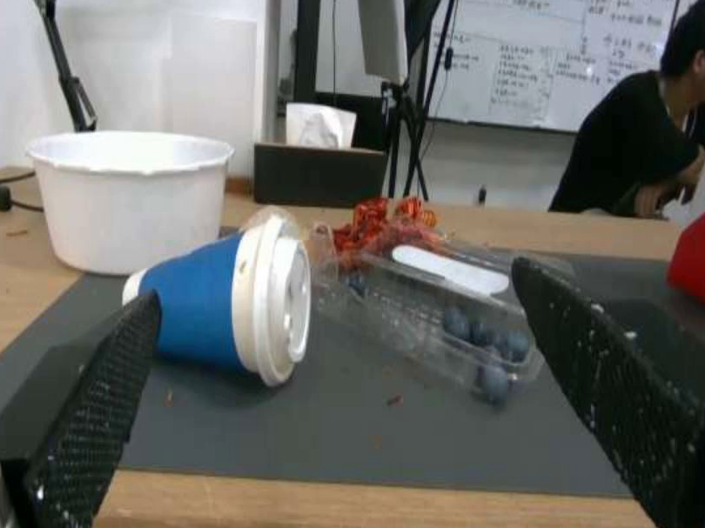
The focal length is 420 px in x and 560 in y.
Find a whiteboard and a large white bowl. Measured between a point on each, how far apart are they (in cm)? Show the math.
Whiteboard: pixel (567, 13), depth ≈ 242.4 cm
Large white bowl: pixel (131, 197), depth ≈ 40.4 cm
Difference across the image ≈ 198.4 cm
Depth difference = 242.4 − 40.4 = 202.0 cm
Total distance = √(difference across the image² + depth difference²) = √(198.4² + 202.0²) = 283.1 cm
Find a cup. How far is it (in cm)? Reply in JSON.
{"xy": [236, 296], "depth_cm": 25.9}
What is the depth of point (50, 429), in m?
0.07
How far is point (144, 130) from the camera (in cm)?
80.5
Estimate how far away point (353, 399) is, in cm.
29.3
